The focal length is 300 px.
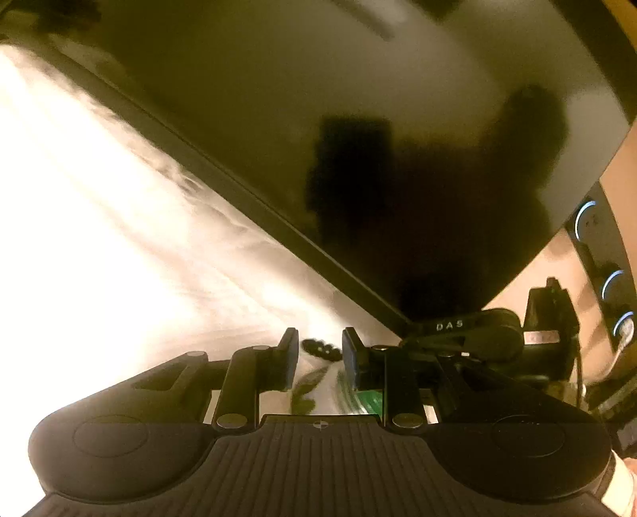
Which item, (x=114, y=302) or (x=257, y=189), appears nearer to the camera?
(x=114, y=302)

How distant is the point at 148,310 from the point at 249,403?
0.397ft

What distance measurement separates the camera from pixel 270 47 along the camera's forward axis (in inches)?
6.52

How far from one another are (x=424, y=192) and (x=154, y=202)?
0.210 meters

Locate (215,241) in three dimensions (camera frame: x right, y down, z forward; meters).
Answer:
(-0.088, -0.019, 0.239)

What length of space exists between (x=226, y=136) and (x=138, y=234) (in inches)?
3.80

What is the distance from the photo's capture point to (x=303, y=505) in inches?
1.49

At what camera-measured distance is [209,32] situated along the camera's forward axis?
159 millimetres

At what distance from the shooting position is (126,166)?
20.0cm

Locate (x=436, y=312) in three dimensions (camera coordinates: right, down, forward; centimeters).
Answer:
(10.5, 4.3, 25.1)

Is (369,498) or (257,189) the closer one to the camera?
(369,498)

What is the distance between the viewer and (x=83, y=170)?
0.166 metres

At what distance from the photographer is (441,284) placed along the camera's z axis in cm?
23.9

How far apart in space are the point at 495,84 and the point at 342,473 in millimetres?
236

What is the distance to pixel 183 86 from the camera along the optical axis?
0.596 feet

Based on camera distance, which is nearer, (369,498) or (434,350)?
(369,498)

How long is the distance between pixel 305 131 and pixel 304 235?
80mm

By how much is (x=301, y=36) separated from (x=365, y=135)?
0.284 ft

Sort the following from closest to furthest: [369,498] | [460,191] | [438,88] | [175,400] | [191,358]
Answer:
[369,498]
[175,400]
[191,358]
[438,88]
[460,191]

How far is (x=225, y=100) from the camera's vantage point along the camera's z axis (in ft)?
0.613

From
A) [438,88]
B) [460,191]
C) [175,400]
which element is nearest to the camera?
[175,400]

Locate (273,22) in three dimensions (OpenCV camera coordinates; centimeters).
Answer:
(-3.3, -17.0, 15.5)

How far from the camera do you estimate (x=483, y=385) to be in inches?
2.86
